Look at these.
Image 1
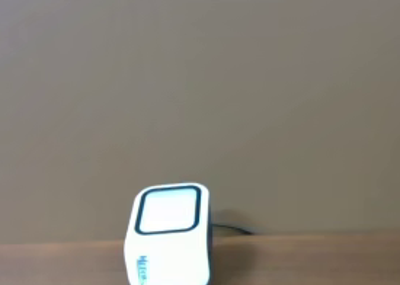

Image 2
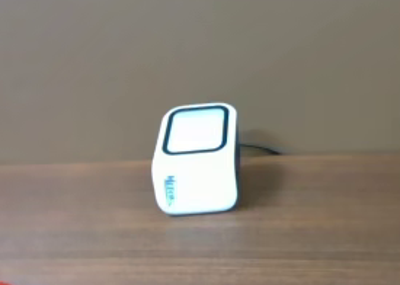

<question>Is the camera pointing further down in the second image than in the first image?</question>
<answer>Yes</answer>
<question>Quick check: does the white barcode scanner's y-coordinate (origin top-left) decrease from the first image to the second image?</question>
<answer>Yes</answer>
